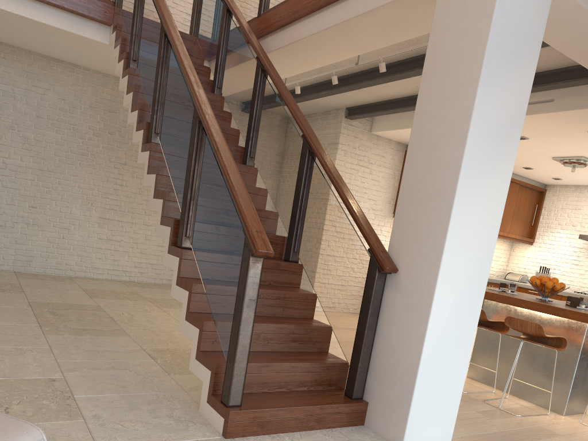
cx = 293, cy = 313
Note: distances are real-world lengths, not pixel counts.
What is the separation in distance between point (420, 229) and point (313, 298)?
1075 millimetres

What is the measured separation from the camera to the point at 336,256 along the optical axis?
352cm

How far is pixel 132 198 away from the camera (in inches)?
294

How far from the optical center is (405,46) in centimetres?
474

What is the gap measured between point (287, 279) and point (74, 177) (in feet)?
15.2

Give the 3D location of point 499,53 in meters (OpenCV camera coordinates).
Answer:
(1.10, -1.40, 2.69)

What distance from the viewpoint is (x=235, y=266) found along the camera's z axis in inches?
111

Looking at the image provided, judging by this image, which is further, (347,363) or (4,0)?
(4,0)

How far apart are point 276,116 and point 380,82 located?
1.81 meters

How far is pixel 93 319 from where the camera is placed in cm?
491

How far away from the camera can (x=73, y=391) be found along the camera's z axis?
303 centimetres

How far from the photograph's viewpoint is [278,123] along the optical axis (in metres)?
4.26

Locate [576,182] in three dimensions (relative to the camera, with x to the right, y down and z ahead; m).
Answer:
(4.99, -2.32, 8.85)

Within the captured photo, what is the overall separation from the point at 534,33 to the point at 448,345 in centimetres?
182

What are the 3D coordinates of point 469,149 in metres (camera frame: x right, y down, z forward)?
(0.96, -0.89, 2.73)

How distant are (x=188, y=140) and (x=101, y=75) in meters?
4.37

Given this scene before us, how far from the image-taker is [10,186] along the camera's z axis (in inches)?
260

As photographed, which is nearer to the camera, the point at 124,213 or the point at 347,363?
the point at 347,363

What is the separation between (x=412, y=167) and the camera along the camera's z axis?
119 inches

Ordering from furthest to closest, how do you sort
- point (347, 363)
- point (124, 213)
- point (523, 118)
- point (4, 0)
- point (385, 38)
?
point (124, 213), point (4, 0), point (385, 38), point (347, 363), point (523, 118)

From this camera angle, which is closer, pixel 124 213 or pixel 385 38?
pixel 385 38

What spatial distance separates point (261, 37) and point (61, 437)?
4.46m

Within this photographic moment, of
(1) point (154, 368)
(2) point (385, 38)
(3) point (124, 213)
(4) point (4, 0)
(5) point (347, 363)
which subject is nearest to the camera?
(5) point (347, 363)
